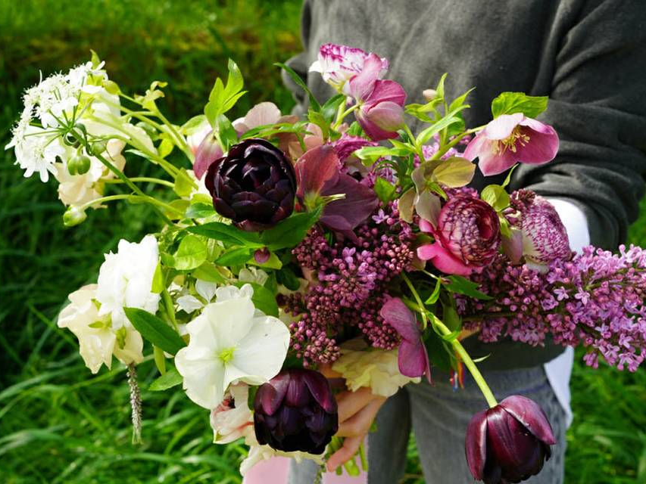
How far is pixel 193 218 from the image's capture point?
1.99 feet

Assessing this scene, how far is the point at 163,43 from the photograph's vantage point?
2.50m

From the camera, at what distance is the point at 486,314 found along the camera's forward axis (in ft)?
2.20

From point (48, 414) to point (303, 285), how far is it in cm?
132

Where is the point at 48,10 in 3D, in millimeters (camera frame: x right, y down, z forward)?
(-908, -767, 2625)

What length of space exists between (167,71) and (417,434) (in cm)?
171

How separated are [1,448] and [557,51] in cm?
134

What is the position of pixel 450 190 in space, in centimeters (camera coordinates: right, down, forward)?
(10, -4, 65)

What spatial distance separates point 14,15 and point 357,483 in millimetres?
2224

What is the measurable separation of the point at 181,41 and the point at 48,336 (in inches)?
42.3

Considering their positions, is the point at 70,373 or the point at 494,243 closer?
the point at 494,243

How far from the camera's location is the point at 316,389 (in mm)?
609

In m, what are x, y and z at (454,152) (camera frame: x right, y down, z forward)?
(0.11, -0.08, 0.68)

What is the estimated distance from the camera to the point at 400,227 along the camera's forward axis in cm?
64

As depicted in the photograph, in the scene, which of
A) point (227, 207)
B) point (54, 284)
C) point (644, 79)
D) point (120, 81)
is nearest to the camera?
point (227, 207)

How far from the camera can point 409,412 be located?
1145mm

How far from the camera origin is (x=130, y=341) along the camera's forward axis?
1.98 feet

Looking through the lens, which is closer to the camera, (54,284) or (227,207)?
(227,207)

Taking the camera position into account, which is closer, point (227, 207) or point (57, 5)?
point (227, 207)

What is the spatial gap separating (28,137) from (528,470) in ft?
1.54

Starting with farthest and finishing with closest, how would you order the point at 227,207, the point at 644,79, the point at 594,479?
1. the point at 594,479
2. the point at 644,79
3. the point at 227,207

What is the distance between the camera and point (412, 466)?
1.76 metres

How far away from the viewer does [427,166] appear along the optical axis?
601 millimetres
